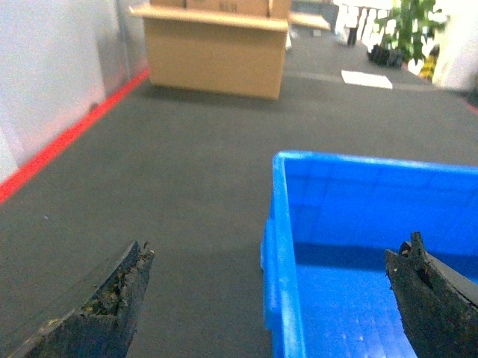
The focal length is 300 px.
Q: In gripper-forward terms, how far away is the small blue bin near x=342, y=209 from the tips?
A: Estimated 28.1cm.
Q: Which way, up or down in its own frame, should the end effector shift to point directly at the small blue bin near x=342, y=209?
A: Move the gripper down.
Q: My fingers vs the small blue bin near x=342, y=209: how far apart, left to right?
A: Best guess: 13.2cm right.
